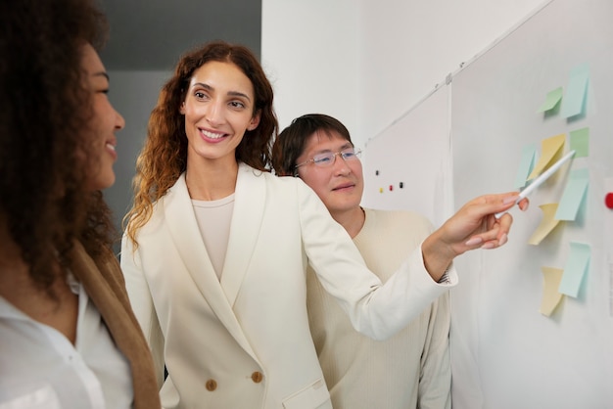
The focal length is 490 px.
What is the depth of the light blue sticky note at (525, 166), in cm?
104.7
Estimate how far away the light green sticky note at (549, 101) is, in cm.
95.1
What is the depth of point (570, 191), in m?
0.872
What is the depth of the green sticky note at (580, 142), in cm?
85.9
